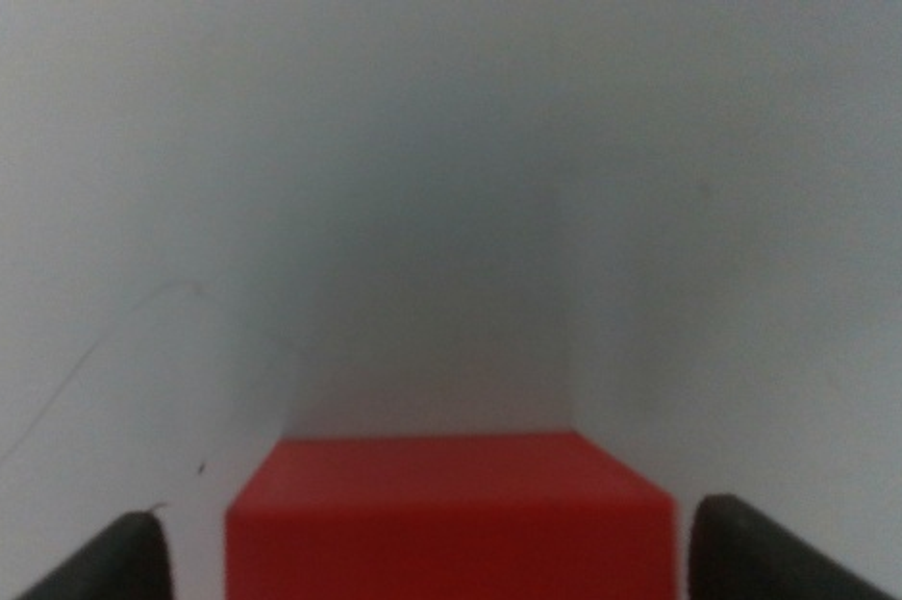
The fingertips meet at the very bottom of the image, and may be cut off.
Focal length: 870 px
Operator: What is the Euclidean distance from the gripper fingertips to the red cube in mm?
Robot: The fingertips are 11 mm from the red cube.
